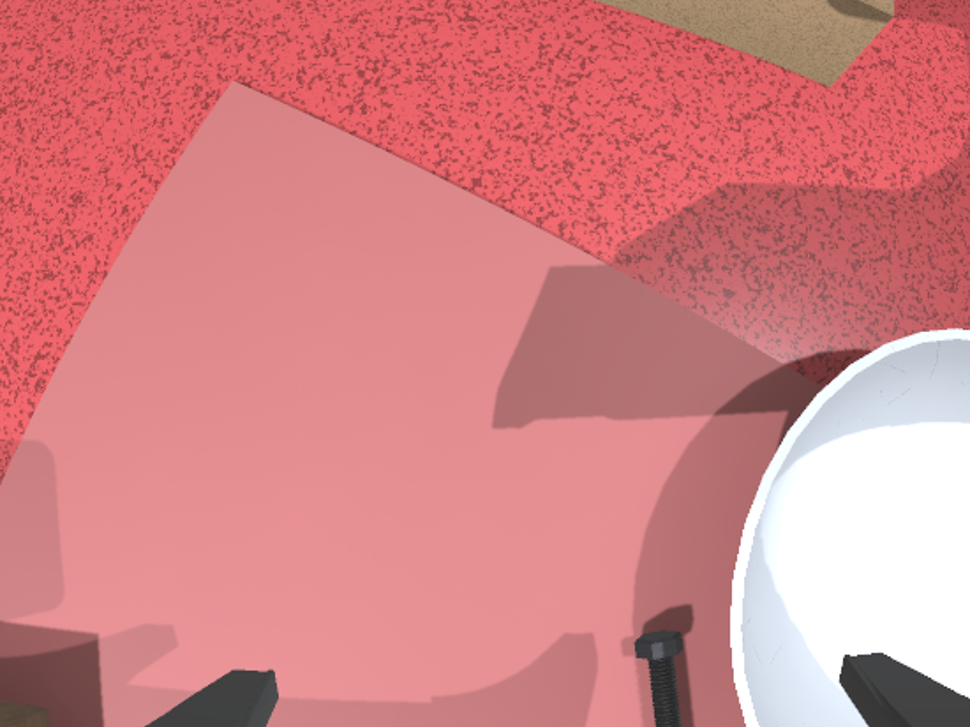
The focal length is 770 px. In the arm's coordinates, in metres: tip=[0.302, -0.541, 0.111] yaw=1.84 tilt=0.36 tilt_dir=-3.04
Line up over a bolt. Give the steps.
Bolt: at (664, 689)
Where the gripper would land: (525, 614)
Gap right in the image ≈ 0.039 m
Gap up in the image ≈ -0.022 m
Image right, in the arm's axes = (cos(yaw), sin(yaw)) = (cos(1.84), sin(1.84)) = (-0.266, 0.964)
Image up, in the arm's axes = (-sin(yaw), cos(yaw)) = (-0.964, -0.266)
Move = gap right × image right + gap up × image up = 0.039 × (-0.266, 0.964) + (-0.022) × (-0.964, -0.266) = (0.011, 0.043) m
Target = tip + move = (0.302, -0.541) + (0.011, 0.043) = (0.313, -0.498) m
Length of the move = √(0.011² + 0.043²) = 0.044 m
Lined up before moving (within 0.02 m)? 0.044 ≥ 0.02, so no
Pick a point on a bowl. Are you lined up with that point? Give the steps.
Bowl: at (930, 560)
Where the gripper would land: (525, 614)
Gap right in the image ≈ 0.134 m
Gap up in the image ≈ 0.009 m
Image right, in the arm's axes = (cos(yaw), sin(yaw)) = (cos(1.84), sin(1.84)) = (-0.266, 0.964)
Image up, in the arm's axes = (-sin(yaw), cos(yaw)) = (-0.964, -0.266)
Move = gap right × image right + gap up × image up = 0.134 × (-0.266, 0.964) + 0.009 × (-0.964, -0.266) = (-0.044, 0.127) m
Target = tip + move = (0.302, -0.541) + (-0.044, 0.127) = (0.258, -0.414) m
Length of the move = √((-0.044)² + 0.127²) = 0.134 m
Lined up (within 0.02 m)? 0.134 ≥ 0.02, so no
